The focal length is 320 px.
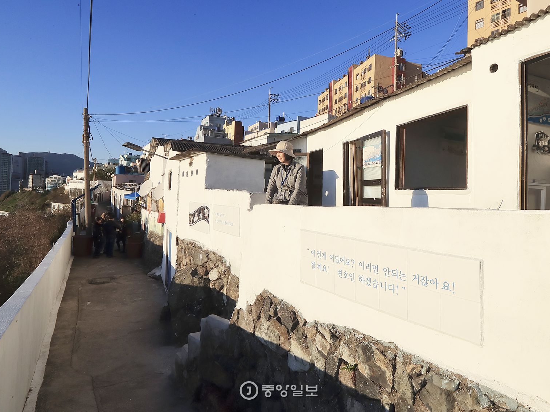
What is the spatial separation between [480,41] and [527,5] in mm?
1324

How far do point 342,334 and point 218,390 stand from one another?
9.22 ft

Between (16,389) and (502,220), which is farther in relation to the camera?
(16,389)

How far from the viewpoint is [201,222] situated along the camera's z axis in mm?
8708

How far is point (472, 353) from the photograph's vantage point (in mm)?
2231

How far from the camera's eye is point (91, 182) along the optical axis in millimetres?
39314

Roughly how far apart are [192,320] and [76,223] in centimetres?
1324

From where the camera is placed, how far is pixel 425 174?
6.58 meters

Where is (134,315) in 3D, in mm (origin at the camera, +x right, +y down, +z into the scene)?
(-3979, 3096, 9103)

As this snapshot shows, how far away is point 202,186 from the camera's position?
28.9 ft

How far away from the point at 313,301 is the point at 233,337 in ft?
6.76

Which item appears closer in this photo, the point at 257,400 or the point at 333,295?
the point at 333,295

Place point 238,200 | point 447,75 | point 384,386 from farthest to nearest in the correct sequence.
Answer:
point 238,200
point 447,75
point 384,386

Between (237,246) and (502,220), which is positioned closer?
(502,220)

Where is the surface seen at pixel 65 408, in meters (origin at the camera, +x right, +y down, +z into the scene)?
(-3.39, 3.28, 5.23)

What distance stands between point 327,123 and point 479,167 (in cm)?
409

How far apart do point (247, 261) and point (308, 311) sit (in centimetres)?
177

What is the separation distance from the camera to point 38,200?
3820 cm

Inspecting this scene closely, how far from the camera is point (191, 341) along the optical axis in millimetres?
6014

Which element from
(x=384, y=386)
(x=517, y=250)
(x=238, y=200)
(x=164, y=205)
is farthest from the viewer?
(x=164, y=205)

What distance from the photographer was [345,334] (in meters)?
3.27

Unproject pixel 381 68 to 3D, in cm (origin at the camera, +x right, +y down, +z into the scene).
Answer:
(1550, -2012, 4651)

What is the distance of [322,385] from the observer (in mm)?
3364
